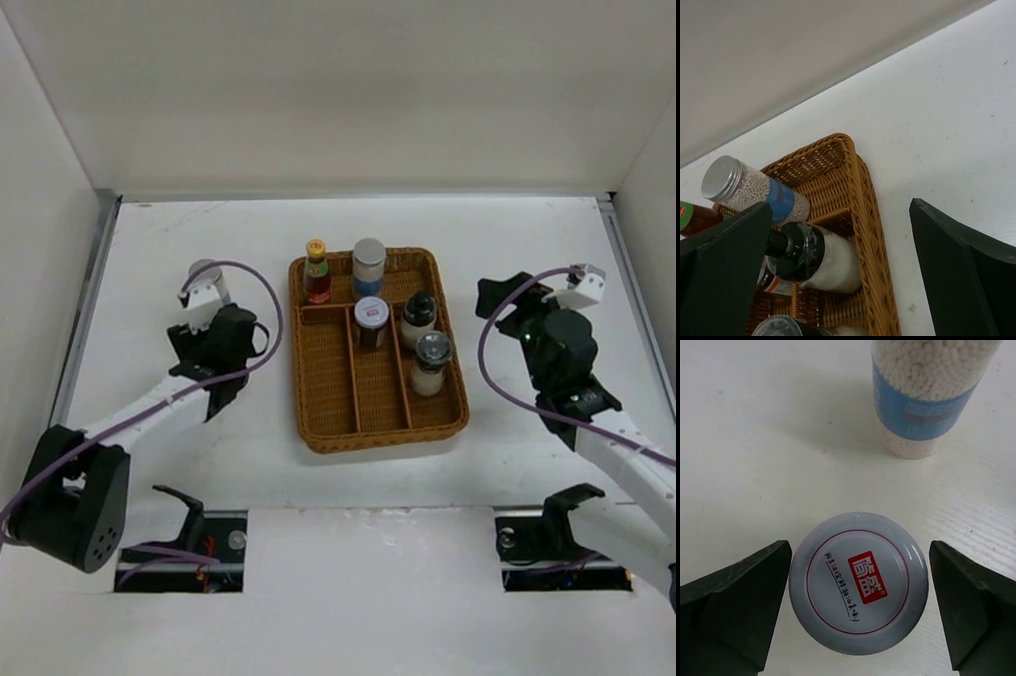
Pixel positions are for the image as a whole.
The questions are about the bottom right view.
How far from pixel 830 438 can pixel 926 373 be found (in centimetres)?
12.5

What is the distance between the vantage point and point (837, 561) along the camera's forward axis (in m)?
0.126

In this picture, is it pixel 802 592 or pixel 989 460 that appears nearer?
pixel 802 592

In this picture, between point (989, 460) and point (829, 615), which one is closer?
point (829, 615)

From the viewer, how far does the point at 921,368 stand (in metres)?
0.121

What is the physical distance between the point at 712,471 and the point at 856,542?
0.170 metres

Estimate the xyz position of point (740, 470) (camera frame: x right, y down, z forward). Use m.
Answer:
(-0.086, -0.030, 0.242)

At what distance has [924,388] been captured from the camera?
0.133 m

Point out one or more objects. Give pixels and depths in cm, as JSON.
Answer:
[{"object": "blue-banded bottle", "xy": [930, 393], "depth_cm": 13.7}, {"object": "white-lidded jar", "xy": [857, 590], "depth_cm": 12.4}]

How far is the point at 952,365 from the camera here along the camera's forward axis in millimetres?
116

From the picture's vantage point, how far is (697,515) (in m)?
0.240

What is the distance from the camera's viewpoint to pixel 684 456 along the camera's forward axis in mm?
250

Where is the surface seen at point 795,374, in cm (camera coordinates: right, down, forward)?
(-4.4, -11.2, 25.2)

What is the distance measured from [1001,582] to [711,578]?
0.092 metres

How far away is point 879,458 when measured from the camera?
23.1 cm

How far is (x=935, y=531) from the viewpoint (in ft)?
0.713

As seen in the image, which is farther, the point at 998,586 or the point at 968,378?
the point at 968,378
